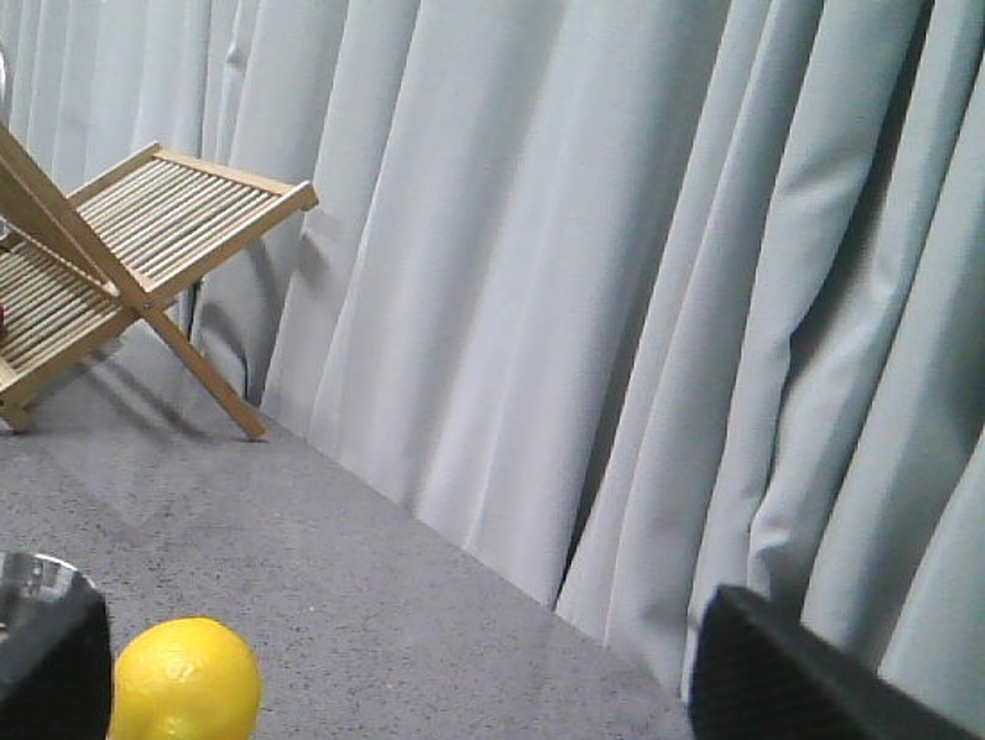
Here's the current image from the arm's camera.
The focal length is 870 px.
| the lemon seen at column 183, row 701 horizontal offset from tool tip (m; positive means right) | -0.091 |
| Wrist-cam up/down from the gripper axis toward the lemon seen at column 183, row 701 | down |
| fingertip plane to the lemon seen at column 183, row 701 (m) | 0.189 |
